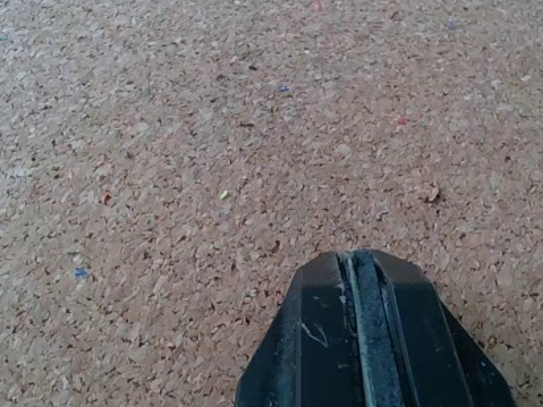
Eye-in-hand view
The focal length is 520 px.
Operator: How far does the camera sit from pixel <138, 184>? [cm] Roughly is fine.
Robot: 12 centimeters
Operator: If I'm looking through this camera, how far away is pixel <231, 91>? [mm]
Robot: 139 millimeters
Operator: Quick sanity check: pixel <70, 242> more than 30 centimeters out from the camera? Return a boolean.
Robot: False
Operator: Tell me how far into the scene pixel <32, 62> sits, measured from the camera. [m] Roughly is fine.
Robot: 0.15 meters
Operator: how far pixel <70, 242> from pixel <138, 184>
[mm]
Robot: 20 millimeters
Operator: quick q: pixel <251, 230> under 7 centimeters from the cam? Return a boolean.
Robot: False
